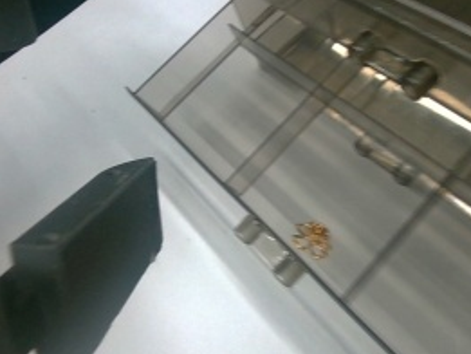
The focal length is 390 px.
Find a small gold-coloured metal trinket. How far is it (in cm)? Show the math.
Pixel: (311, 241)
Endpoints: (311, 221), (311, 255)
Apparent size = 255 - 221 = 34 px
Physical size ≈ 1.5 cm
Depth = focal length × physical size / apparent size = 390 × 1.5 / 34 = 17.2 cm
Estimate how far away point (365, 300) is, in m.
0.186
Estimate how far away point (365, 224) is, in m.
0.203
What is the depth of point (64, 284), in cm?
6.1
